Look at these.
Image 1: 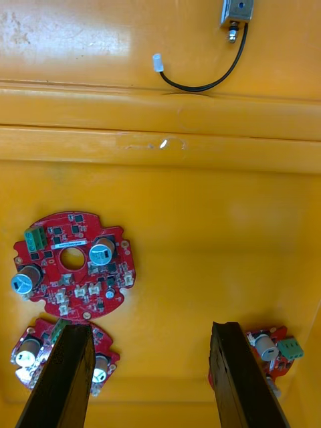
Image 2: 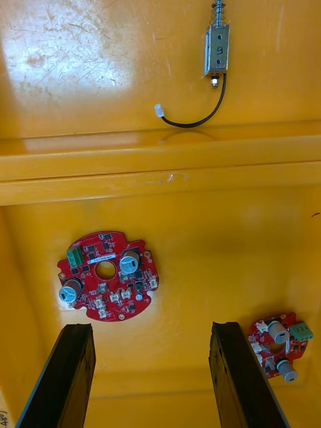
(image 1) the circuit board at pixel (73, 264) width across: 9.4cm
